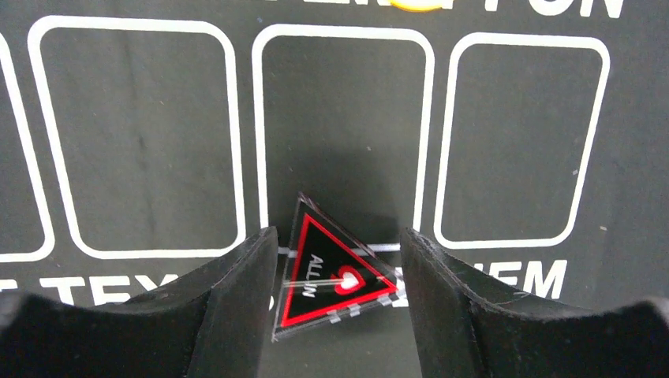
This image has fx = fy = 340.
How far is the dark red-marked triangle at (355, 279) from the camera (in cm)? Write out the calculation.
Real size ≈ 4.8 cm
Opposite edges: (291, 269), (394, 285)
Apparent size = √((394 − 291)² + (285 − 269)²) = 104 px
Depth = focal length × real size ÷ apparent size = 340 × 4.8 ÷ 104 = 15.7 cm
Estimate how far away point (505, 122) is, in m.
0.15
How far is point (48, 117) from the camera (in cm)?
12.8
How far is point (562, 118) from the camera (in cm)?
15.1
